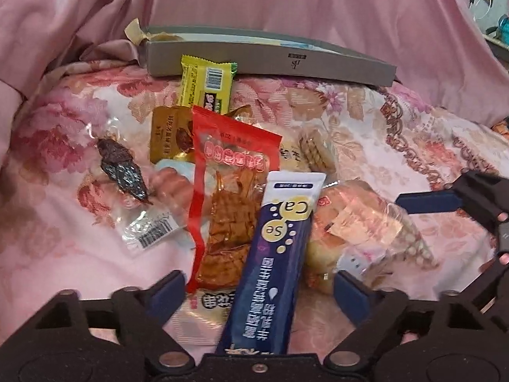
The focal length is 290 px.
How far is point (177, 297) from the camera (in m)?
0.122
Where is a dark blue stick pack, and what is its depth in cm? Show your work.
Pixel: (276, 271)
Endpoints: (246, 258), (301, 270)
Size in pixels = √((301 − 246)² + (270 − 258)²) = 56 px
Actual size ≈ 3.4 cm
Depth = focal length × actual size / size in pixels = 290 × 3.4 / 56 = 17.6 cm
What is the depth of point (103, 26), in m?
0.284
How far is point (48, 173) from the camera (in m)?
0.214
